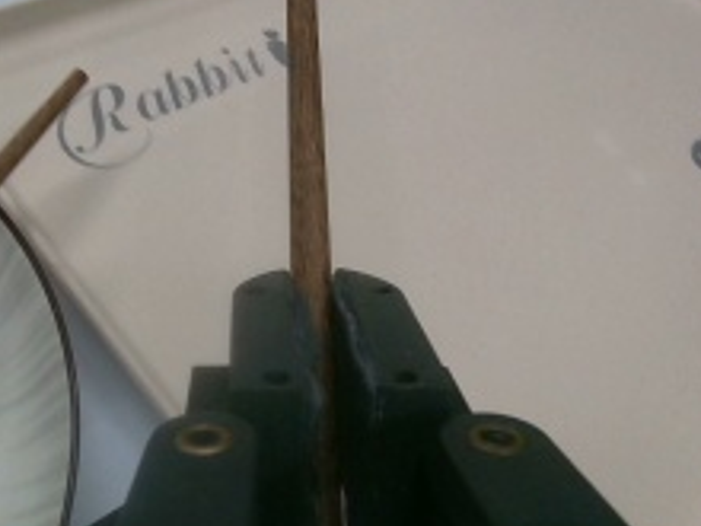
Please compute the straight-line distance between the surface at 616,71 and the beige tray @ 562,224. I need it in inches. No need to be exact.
4 inches
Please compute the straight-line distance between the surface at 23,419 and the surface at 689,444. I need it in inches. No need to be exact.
8 inches
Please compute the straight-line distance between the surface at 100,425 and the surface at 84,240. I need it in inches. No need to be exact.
2 inches
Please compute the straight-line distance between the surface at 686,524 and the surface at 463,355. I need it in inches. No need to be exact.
3 inches
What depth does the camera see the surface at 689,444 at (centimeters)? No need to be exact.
23 centimeters
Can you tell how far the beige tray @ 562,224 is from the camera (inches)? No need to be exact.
10 inches
